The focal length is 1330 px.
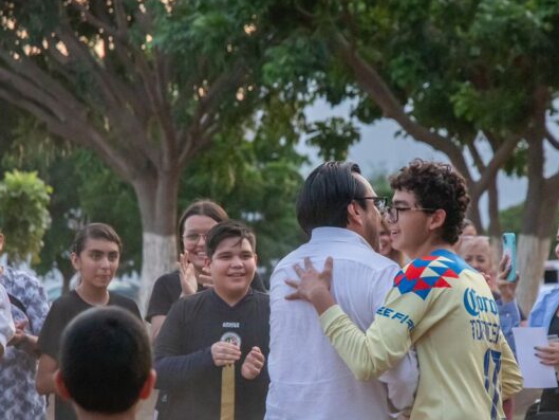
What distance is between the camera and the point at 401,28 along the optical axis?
1712cm

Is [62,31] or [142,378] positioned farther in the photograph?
[62,31]

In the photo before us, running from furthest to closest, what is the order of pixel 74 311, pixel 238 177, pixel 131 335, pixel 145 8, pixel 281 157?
pixel 281 157 → pixel 238 177 → pixel 145 8 → pixel 74 311 → pixel 131 335

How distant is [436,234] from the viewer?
4.63 meters

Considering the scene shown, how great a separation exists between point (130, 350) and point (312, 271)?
119cm

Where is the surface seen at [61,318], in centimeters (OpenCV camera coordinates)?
(-107, 54, 662)

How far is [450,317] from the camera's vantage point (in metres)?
4.44

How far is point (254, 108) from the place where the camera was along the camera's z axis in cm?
1981

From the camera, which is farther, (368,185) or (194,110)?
(194,110)

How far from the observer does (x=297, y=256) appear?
4568 millimetres

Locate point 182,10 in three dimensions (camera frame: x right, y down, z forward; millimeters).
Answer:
(-1274, -2623, 17582)

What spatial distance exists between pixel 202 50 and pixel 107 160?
16.4 feet

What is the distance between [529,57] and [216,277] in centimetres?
1128

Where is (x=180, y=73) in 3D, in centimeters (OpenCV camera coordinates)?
(-145, -199, 1954)

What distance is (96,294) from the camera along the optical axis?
6971mm

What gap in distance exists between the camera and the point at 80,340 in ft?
10.8

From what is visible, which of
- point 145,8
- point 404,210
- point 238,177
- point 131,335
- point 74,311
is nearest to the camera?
point 131,335

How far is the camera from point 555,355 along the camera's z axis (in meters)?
5.49

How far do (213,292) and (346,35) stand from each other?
454 inches

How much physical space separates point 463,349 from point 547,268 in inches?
1075

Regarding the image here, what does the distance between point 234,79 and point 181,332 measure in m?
13.3

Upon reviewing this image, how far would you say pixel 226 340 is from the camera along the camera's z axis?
18.9 feet
